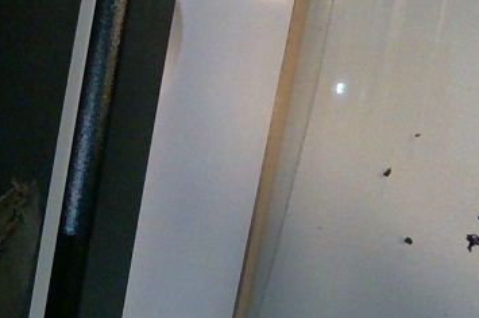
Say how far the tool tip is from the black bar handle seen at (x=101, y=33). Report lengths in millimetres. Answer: Roughly 44 millimetres.
